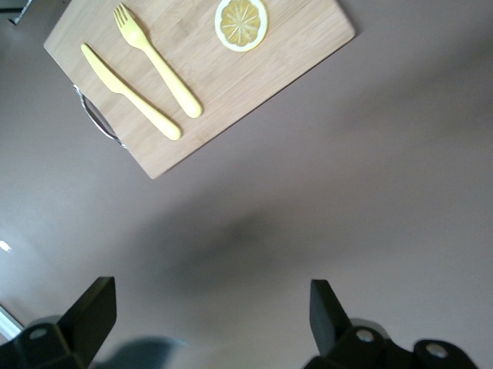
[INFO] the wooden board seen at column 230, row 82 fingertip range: 27.4 cm
